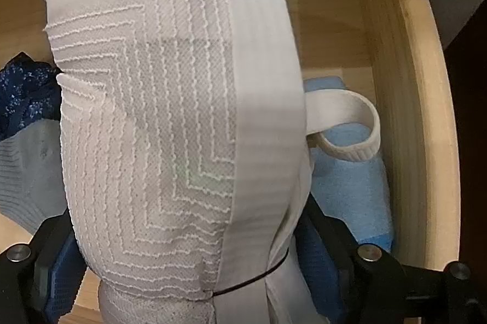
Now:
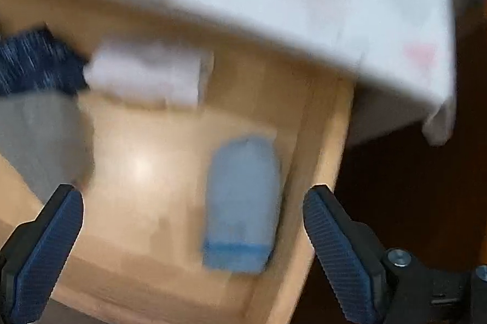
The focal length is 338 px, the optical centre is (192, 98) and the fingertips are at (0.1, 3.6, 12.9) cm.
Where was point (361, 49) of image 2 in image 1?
out of view
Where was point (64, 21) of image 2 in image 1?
[38, 39]
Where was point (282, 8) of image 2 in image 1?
out of view
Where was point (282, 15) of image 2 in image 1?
out of view
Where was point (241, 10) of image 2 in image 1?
out of view
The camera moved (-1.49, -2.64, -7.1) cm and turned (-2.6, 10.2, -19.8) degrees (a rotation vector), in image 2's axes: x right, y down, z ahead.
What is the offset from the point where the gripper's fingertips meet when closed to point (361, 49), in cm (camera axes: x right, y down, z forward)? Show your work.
In image 1: out of view, so can't triangulate
Depth by eye ≈ 13.5 cm
Right of the camera ≈ 7.5 cm
Down from the camera ≈ -2.2 cm
From the fingertips = (right, down, depth) - fingertips = (7.5, -2.2, 13.5) - (0.1, 3.6, 12.9) = (7.4, -5.8, 0.6) cm
Between the fingers? no
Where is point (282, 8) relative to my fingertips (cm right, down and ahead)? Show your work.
In image 1: out of view, so can't triangulate
Depth by eye ≈ 13.9 cm
Right of the camera ≈ 3.9 cm
Down from the camera ≈ -3.9 cm
From the fingertips = (right, down, depth) - fingertips = (3.9, -3.9, 13.9) - (0.1, 3.6, 12.9) = (3.8, -7.5, 1.0) cm
Between the fingers? no
